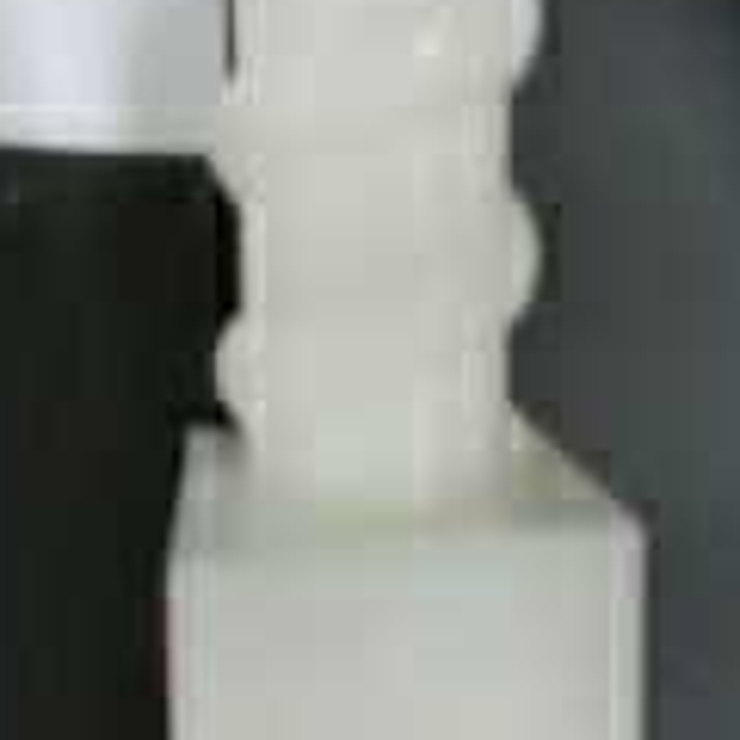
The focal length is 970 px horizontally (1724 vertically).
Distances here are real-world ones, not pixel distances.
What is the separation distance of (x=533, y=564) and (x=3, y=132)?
5.4cm

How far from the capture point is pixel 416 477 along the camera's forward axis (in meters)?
0.061

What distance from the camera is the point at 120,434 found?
0.290 ft

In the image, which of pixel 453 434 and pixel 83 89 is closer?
pixel 453 434

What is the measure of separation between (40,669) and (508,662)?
0.169ft

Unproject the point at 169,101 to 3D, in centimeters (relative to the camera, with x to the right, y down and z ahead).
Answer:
(-1.8, -1.3, 8.6)

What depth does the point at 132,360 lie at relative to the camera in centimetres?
8.8

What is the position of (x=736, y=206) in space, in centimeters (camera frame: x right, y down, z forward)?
(3.4, -0.8, 9.3)

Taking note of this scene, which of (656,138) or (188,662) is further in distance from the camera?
(656,138)

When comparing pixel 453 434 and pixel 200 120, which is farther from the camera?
pixel 200 120

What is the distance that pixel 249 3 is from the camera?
0.062m

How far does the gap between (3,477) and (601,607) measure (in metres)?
0.056

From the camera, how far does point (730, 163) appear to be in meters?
0.092

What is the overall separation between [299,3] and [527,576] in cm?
2.4

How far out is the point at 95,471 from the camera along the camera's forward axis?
0.089 m

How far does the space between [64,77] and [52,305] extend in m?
0.011

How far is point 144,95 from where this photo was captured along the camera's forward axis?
0.086 m

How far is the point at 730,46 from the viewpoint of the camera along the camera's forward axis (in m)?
0.092

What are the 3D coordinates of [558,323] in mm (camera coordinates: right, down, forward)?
(17, -2, 92)

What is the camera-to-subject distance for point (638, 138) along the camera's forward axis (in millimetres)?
91
